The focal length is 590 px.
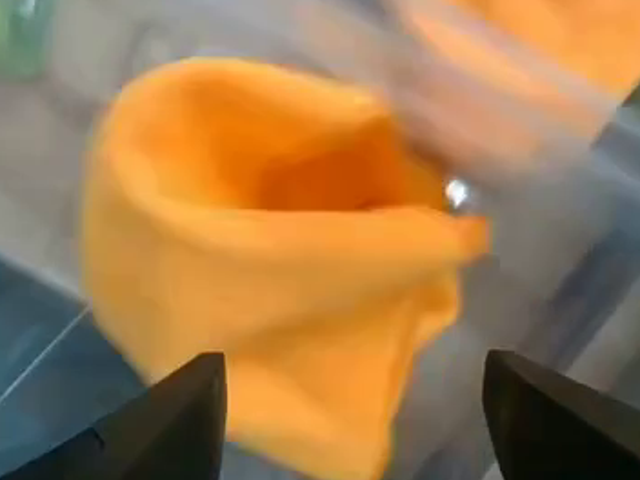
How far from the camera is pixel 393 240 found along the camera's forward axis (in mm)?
202

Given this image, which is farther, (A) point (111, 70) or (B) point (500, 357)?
(A) point (111, 70)

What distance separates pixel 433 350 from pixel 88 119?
20.4 centimetres

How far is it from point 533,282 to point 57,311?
0.798 ft

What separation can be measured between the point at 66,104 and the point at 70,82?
0.010m

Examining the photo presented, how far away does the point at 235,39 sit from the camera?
27.7 cm

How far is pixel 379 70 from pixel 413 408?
6.67 inches

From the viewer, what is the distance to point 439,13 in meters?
0.235

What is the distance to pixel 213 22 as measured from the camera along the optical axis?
276 mm

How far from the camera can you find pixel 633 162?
0.276 m

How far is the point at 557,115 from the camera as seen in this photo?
234mm

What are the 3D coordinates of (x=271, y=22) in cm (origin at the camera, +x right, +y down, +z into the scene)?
(-2.2, -9.9, 27.5)

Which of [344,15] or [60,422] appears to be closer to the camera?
[344,15]

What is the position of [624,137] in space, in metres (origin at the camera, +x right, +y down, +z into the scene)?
(0.140, -0.047, 0.275)

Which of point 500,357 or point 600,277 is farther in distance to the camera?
point 600,277

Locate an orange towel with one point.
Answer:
[259,259]

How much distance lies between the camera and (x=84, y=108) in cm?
28.4

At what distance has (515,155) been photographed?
28.1 cm
